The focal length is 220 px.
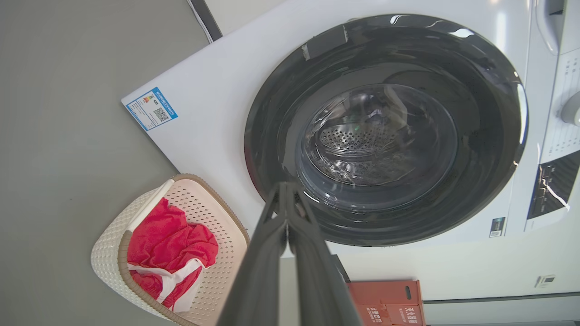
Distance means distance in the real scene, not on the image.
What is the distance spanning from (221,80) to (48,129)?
0.316 meters

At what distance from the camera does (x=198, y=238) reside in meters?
0.508

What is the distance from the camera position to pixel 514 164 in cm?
35.1

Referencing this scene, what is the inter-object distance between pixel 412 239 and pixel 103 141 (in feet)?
2.322

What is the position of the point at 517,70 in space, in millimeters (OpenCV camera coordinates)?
(335, -124, 305)

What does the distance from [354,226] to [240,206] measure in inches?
11.74

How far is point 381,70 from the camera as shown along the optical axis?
13.19 inches

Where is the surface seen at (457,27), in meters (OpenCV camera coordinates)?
(0.224, -0.168, 0.282)

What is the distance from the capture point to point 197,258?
0.468 m

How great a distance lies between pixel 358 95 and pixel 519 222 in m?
0.464

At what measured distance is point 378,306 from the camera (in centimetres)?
126.7

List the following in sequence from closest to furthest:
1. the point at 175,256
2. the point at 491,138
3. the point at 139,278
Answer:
1. the point at 491,138
2. the point at 139,278
3. the point at 175,256

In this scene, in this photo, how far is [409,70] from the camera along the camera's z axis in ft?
1.062

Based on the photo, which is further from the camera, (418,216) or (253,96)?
(418,216)

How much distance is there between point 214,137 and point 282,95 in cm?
19.7

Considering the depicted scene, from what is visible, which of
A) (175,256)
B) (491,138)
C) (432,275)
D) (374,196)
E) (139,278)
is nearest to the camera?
(491,138)

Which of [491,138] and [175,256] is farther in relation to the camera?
[175,256]

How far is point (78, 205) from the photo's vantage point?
0.384 metres

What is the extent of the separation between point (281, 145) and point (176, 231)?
315 mm

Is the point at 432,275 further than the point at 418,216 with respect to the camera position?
Yes

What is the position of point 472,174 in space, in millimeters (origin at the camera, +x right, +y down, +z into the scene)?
(331, 36, 387)

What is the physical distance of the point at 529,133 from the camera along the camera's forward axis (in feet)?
1.152

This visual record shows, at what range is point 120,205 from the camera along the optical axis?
447 millimetres
